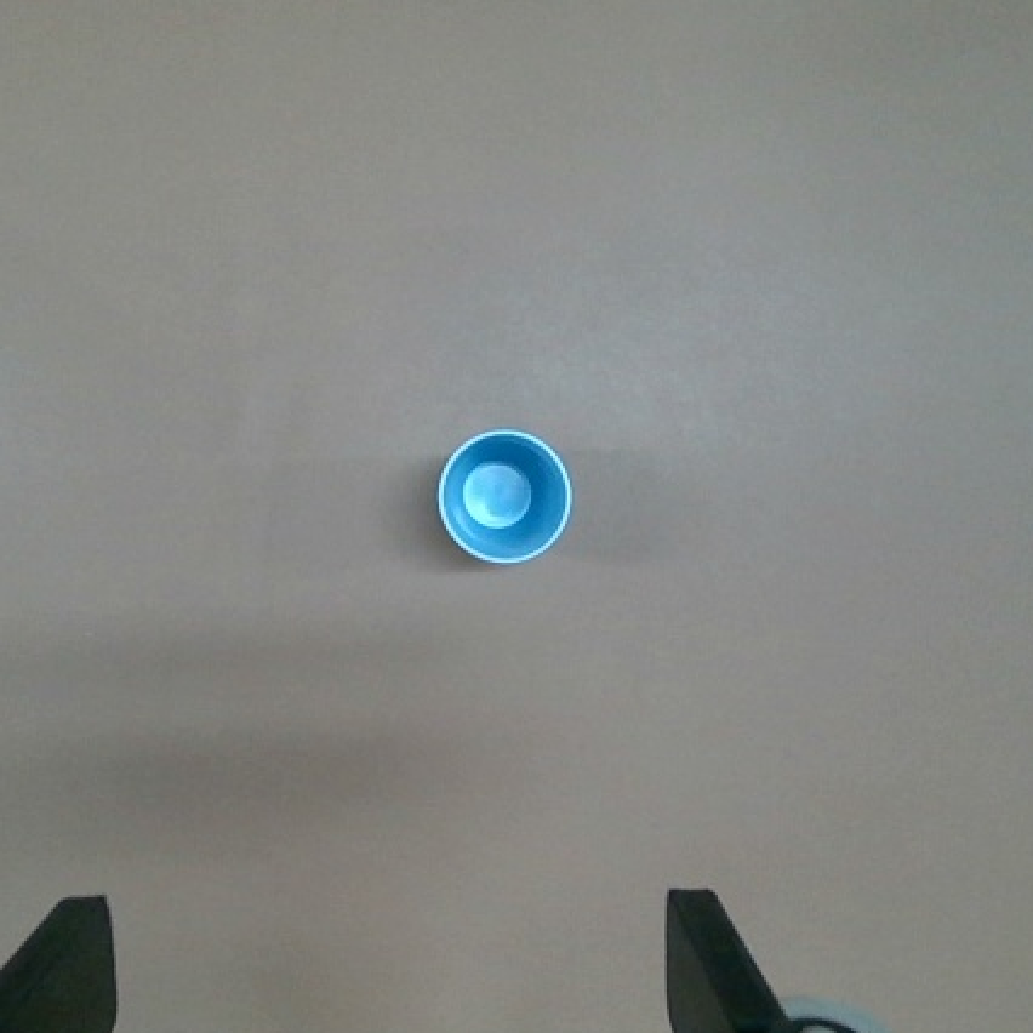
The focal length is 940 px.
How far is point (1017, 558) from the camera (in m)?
0.66
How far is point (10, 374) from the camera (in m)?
0.66
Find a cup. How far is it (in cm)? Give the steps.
Location: (510, 495)
Opposite edges: (458, 450), (551, 543)
Span in the image = √((551 - 458)² + (543 - 450)²) = 132 px
Physical span ≈ 8.6 cm
Distance = focal length × physical span / span in the image = 940 × 8.6 / 132 = 61.2 cm
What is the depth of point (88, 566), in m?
0.67
